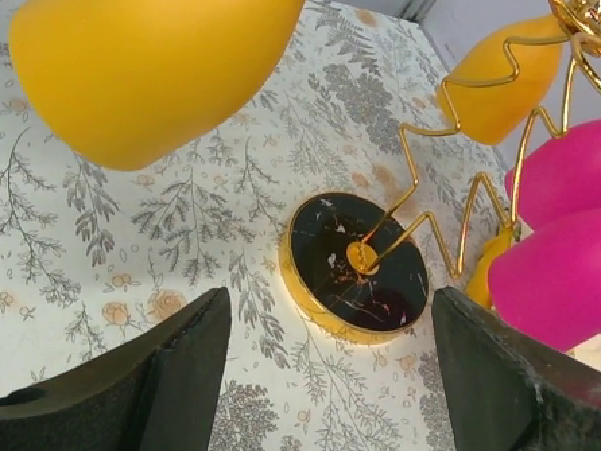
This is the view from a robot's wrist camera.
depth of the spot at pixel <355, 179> About 58.3 centimeters
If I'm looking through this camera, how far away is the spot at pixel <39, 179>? About 41.7 centimeters
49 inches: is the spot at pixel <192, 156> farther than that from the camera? No
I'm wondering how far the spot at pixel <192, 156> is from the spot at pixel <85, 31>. About 30.8 centimeters
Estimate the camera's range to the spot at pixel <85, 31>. About 19.1 centimeters
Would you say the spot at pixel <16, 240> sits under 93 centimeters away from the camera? Yes
